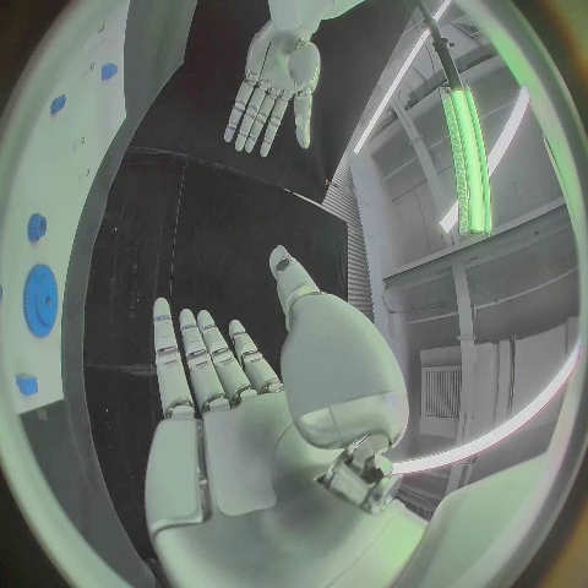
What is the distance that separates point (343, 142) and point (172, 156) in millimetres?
1074

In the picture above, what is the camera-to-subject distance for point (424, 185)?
176.8 cm

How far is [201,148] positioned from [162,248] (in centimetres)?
42.9

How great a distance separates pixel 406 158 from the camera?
177.5cm

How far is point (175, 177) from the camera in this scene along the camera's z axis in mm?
600

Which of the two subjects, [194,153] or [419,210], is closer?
[194,153]

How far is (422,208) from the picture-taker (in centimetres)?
182.3

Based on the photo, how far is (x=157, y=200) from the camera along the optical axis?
55.5 centimetres

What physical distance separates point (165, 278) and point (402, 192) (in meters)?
2.959

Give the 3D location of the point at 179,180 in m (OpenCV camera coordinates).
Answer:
(-0.519, -0.430, 0.613)

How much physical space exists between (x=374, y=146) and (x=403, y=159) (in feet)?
2.038

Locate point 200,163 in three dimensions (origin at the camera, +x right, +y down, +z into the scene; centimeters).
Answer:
(-43.4, -51.1, 64.7)

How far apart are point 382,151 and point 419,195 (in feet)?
2.770

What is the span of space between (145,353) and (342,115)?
1.503 m

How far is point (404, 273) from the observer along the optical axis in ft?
5.573

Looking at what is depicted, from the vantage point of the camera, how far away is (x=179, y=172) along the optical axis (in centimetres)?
60.9

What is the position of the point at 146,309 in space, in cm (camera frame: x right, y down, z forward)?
(-59.2, 5.3, 53.4)

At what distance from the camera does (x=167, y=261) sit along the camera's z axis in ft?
1.942

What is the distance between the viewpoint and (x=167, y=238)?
591mm

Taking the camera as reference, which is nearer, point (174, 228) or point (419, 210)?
point (174, 228)
